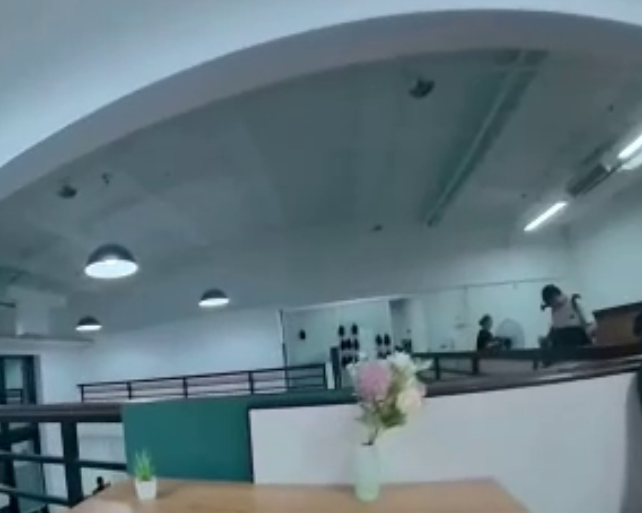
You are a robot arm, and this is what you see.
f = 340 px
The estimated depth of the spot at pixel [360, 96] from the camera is 352.9 cm.
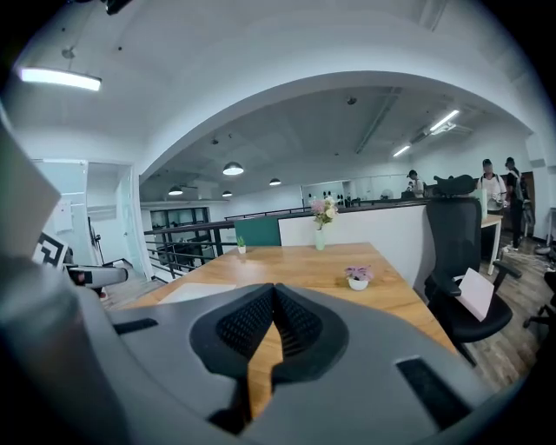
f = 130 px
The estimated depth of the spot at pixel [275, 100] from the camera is 102.4 cm.
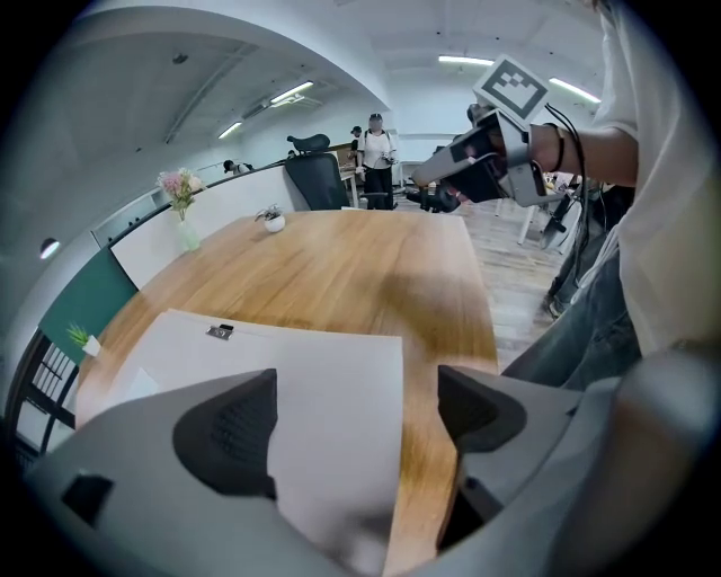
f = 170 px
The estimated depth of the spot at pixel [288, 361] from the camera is 10.0 cm.
